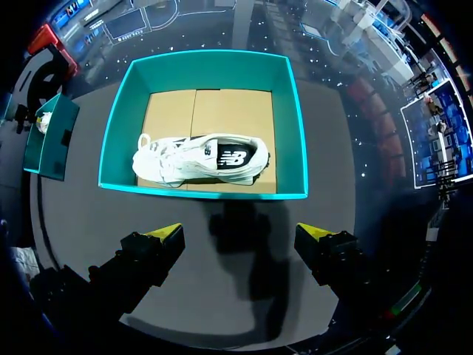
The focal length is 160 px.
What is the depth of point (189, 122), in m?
0.370
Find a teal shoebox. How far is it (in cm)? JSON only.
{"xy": [211, 69], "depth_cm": 31.6}
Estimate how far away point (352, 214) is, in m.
0.381
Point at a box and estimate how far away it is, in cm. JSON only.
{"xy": [160, 84], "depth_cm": 34.2}
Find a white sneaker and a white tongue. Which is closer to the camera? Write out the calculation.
White sneaker: at (232, 158), depth: about 31.4 cm
White tongue: at (208, 155), depth: about 25.6 cm
Comparison: 25.6 < 31.4
Closer to the camera: white tongue
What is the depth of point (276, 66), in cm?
30.0
